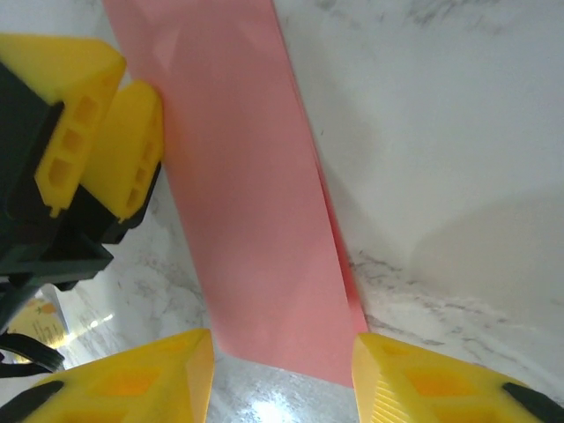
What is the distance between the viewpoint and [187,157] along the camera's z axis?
17.0 cm

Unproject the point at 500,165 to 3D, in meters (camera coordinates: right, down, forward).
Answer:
(0.055, -0.012, 0.086)

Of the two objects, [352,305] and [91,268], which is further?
[91,268]

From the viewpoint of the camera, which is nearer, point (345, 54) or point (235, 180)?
point (345, 54)

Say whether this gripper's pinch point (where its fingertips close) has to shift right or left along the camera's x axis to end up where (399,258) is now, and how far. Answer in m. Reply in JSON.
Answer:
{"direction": "right", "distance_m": 0.038}

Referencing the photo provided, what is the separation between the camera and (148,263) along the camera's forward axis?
23.5 cm

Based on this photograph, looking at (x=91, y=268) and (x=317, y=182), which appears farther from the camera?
(x=91, y=268)

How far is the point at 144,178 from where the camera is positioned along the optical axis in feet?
0.563

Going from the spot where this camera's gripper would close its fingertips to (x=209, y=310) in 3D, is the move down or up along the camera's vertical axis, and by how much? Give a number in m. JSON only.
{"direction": "down", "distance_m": 0.020}

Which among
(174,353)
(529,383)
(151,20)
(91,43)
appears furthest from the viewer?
(151,20)

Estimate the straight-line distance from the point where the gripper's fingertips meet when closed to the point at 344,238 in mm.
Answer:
47

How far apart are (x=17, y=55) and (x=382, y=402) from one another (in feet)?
0.453

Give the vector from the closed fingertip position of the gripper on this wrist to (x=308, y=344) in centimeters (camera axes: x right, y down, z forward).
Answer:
(1.1, 2.2, 6.1)

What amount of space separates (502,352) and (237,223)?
0.361ft

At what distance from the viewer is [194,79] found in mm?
149

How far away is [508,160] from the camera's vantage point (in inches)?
3.33

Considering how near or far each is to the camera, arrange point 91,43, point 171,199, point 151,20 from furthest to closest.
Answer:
point 171,199 > point 151,20 > point 91,43

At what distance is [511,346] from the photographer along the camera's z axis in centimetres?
9.8

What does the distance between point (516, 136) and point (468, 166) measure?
0.013 m

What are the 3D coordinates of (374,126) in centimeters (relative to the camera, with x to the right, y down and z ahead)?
(2.8, -2.6, 10.4)

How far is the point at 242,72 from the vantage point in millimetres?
131

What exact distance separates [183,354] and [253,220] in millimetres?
83

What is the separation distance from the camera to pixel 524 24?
75mm

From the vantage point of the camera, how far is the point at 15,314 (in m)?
0.142

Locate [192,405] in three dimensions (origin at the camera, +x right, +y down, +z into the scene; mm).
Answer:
(-20, 42, 75)

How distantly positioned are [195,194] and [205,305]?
69mm

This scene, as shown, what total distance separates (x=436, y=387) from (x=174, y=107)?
5.98 inches
